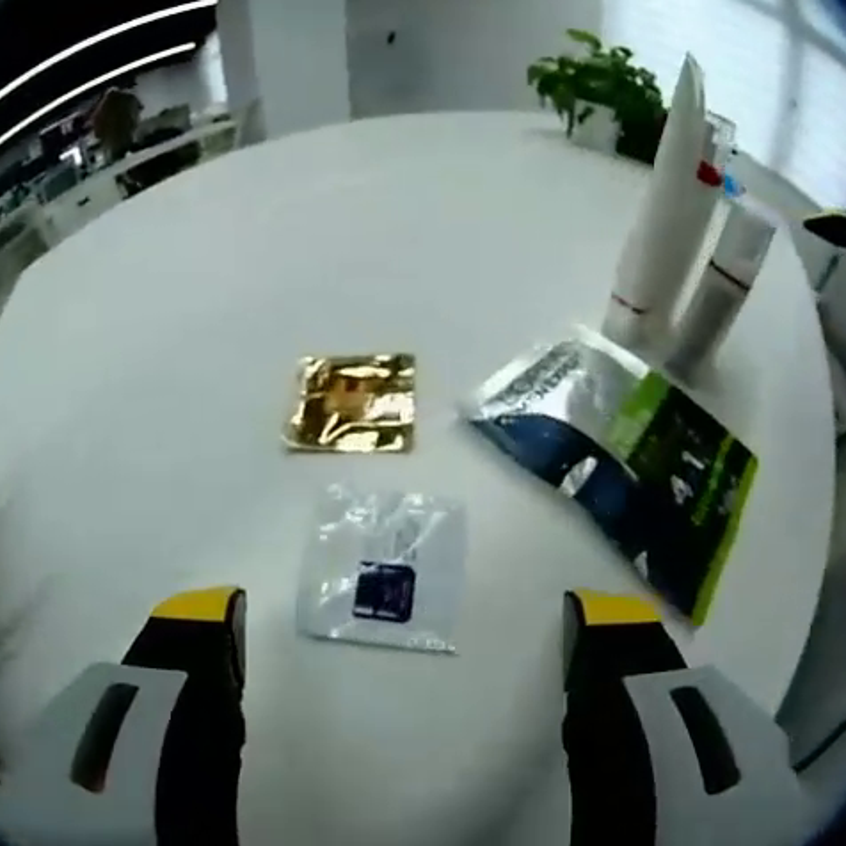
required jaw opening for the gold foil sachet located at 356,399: 6 centimeters
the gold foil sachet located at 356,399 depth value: 19 centimeters
